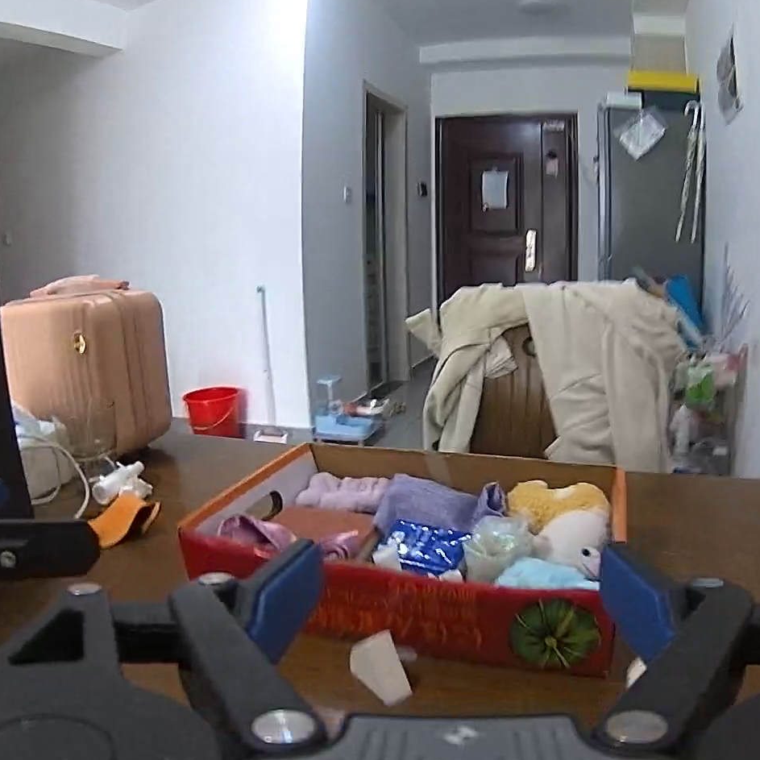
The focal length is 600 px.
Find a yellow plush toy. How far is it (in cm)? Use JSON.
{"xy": [530, 499], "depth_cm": 53.2}
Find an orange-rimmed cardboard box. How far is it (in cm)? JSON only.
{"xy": [562, 630], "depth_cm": 35.4}
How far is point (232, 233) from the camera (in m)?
2.891
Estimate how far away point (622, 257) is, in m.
2.976
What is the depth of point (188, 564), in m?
0.420
